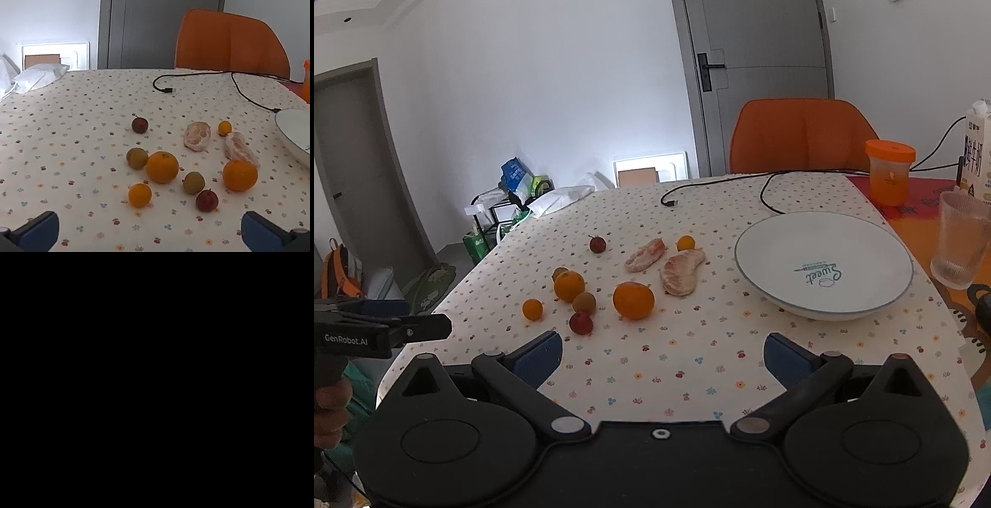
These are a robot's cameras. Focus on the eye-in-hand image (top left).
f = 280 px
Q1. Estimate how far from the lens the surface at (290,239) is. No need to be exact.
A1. About 0.09 m

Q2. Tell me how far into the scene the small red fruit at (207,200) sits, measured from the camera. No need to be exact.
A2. About 0.29 m

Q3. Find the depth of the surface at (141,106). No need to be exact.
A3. About 0.51 m

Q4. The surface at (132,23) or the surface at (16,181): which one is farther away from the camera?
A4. The surface at (132,23)

